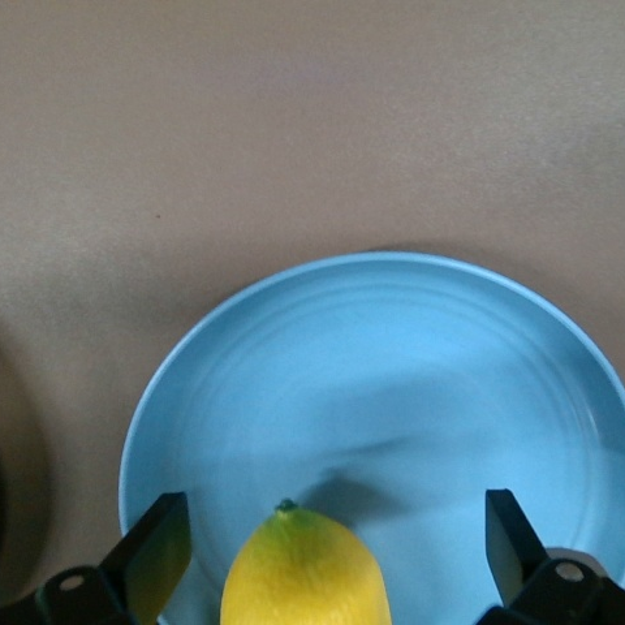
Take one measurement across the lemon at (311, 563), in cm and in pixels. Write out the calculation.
Physical size: about 5.1 cm
Opposite edges: (233, 563), (376, 563)
Size in the image = 376 - 233 = 143 px
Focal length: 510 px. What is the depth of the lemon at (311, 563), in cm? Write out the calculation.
Distance from the camera = focal length * physical size / size in the image = 510 * 5.1 / 143 = 18.2 cm
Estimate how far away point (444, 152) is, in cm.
18.7
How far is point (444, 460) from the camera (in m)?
0.205
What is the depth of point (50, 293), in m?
0.198
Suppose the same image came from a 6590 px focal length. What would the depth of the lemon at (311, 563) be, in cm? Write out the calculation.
Distance from the camera = focal length * physical size / size in the image = 6590 * 5.1 / 143 = 235.0 cm
